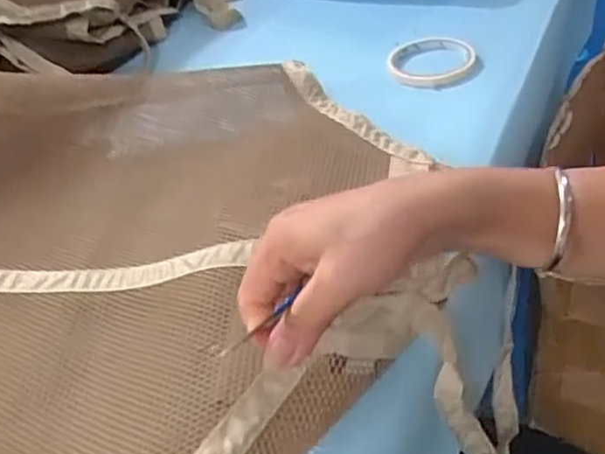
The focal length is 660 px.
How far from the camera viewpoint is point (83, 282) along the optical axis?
1.563 feet

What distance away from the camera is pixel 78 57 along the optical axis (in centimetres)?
69.1

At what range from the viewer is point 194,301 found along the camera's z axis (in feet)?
1.44

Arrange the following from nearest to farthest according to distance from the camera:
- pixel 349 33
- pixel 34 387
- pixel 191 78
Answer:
1. pixel 34 387
2. pixel 191 78
3. pixel 349 33

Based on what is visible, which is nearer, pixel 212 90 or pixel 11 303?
pixel 11 303

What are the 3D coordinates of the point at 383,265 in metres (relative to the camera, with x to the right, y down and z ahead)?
(0.042, 0.019, 0.339)

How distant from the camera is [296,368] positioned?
358 millimetres

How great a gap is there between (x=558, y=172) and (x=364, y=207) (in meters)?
0.11

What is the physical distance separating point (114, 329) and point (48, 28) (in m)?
0.36

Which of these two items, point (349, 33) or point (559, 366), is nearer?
point (559, 366)

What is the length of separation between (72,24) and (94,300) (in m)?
0.34

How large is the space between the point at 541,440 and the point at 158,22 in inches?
23.91

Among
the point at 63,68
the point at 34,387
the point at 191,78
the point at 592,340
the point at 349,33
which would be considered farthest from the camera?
the point at 349,33

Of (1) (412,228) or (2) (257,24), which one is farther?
(2) (257,24)

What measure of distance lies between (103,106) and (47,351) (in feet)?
0.77

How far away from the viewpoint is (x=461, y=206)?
1.110 feet

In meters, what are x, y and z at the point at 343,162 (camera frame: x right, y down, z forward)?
(0.034, -0.053, 0.535)

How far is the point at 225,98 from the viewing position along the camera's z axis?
0.59m

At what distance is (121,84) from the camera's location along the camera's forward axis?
59.1 cm

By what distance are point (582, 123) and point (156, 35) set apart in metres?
0.52

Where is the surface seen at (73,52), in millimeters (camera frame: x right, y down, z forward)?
(-228, -178, 685)

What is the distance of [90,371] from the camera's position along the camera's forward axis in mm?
431

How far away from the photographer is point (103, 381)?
423 mm
